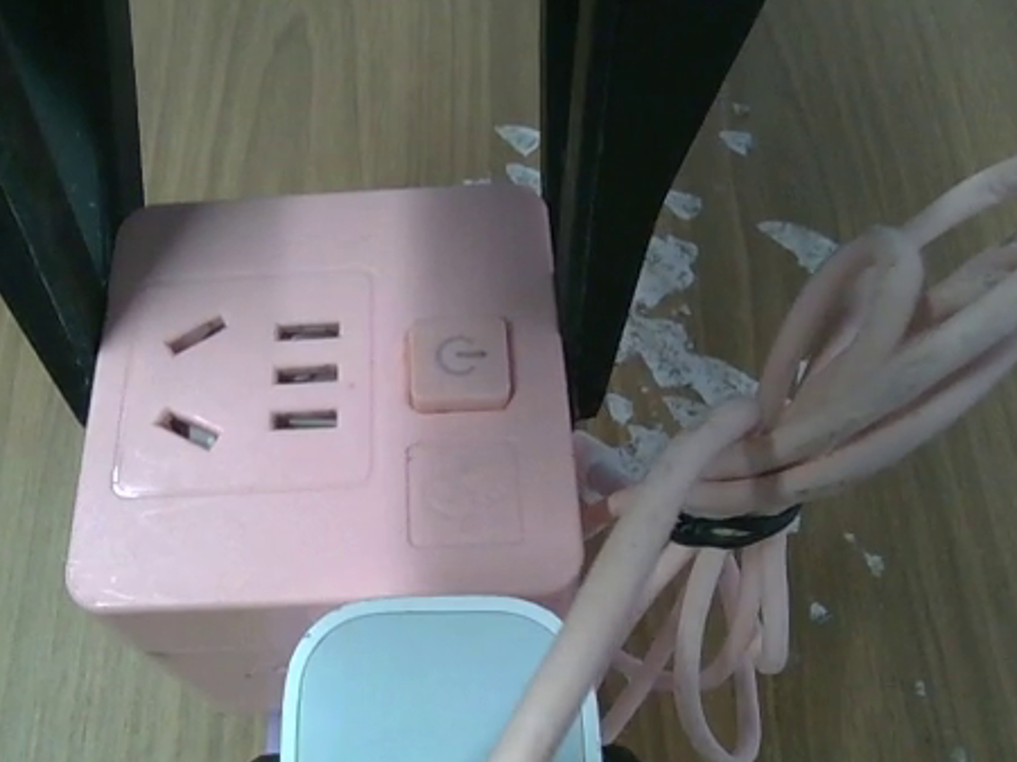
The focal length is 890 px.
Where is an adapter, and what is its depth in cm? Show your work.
Pixel: (331, 412)
Edges: (83, 467), (570, 433)
Span in pixels = √((570 − 83)² + (467 − 433)²) = 488 px
Real span ≈ 5.8 cm
Distance from the camera = focal length × real span ÷ span in pixels = 890 × 5.8 ÷ 488 = 10.6 cm
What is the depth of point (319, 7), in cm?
25.7
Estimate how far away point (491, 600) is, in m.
0.080
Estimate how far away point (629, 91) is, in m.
0.087
